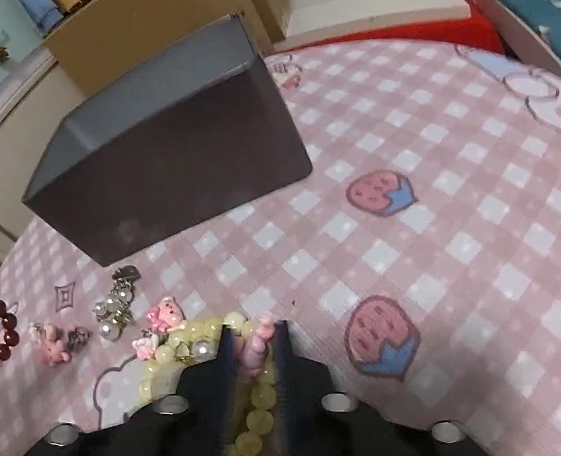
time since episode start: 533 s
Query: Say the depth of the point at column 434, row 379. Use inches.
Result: Around 4.0 inches
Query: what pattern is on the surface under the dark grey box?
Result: It has a pink and white check with strawberry-like motifs printed on it.
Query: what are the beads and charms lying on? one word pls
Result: Tablecloth
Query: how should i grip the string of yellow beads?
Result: Gently, without yanking the string.
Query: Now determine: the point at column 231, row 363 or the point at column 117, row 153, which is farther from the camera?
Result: The point at column 117, row 153
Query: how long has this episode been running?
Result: It has been running for 533 s.
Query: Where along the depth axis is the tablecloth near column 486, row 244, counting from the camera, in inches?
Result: Around 4.8 inches
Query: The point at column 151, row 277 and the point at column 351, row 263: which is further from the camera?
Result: The point at column 151, row 277
